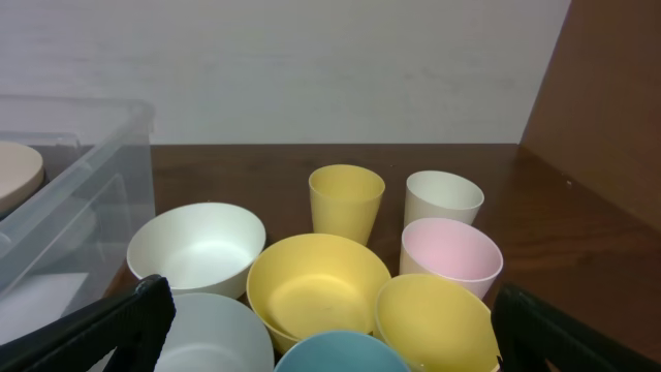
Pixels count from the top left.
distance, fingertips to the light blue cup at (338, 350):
12 centimeters
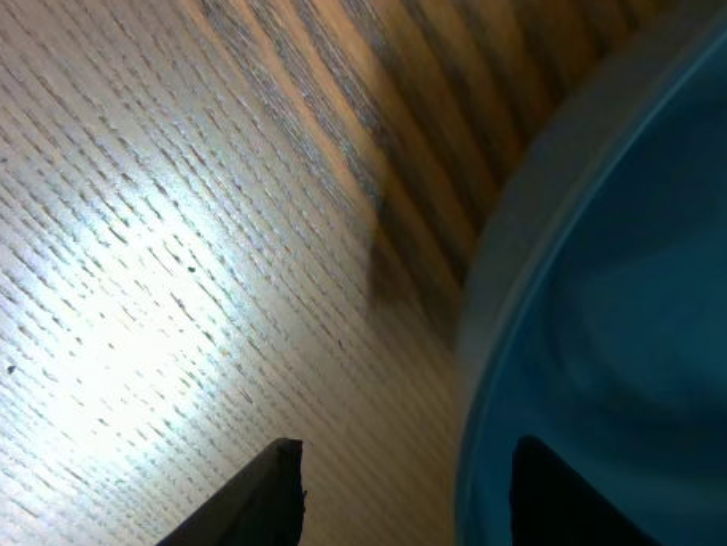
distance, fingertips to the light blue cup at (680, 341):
9 centimeters
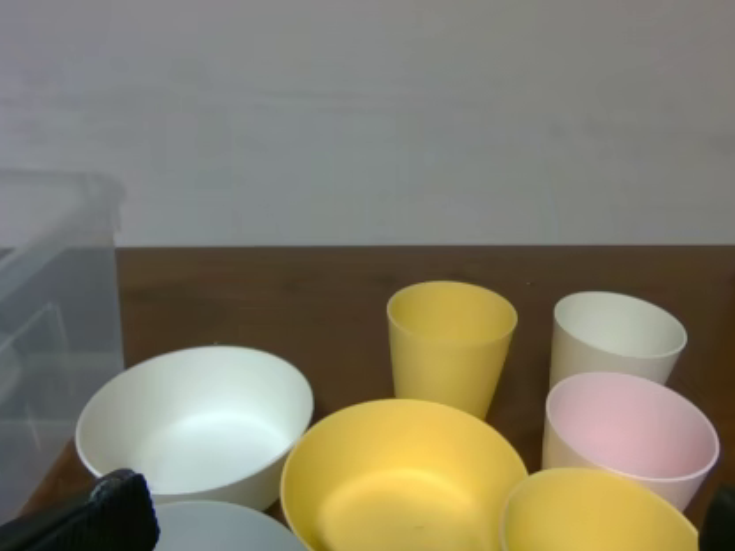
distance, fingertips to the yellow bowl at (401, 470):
25 centimeters
